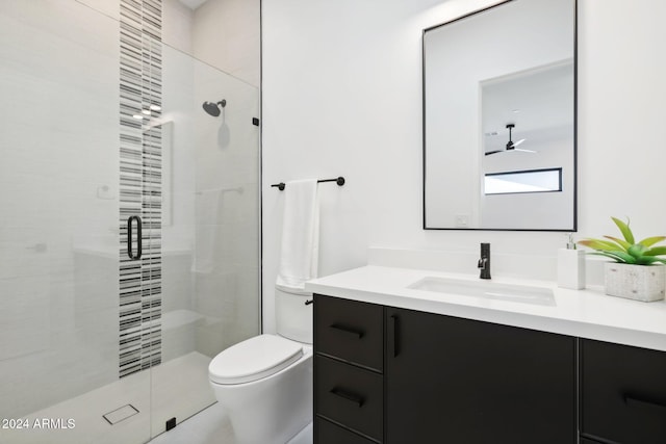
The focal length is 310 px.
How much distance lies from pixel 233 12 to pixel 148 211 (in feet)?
5.46

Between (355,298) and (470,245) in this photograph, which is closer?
(355,298)

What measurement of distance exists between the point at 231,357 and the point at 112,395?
65 cm

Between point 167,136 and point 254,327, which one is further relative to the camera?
point 254,327

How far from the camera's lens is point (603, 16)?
1133mm

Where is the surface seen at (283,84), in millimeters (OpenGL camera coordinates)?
(-321, 892, -2020)

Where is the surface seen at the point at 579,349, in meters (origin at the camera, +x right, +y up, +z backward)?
(0.59, -0.31, -0.74)

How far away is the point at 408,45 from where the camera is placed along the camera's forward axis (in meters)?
1.54

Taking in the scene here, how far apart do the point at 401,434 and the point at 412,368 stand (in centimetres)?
22

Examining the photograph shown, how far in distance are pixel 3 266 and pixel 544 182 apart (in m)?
2.21

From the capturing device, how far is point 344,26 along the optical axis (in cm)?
175

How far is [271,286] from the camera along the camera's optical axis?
2.11m

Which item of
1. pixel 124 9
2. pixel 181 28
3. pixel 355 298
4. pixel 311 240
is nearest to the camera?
pixel 355 298

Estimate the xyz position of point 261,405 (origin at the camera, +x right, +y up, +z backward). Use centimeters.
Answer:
(-31, -79, -134)

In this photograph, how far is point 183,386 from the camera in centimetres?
175

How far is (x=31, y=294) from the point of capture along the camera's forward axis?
1.34m

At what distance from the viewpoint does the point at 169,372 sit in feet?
5.66

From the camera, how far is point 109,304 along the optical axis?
1551mm

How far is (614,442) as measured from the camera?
0.71m

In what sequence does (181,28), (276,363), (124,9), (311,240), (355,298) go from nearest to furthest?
(355,298)
(276,363)
(311,240)
(124,9)
(181,28)

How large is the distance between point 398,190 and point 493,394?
968 mm

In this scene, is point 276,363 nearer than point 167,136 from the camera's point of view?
Yes

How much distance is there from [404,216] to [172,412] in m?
1.60
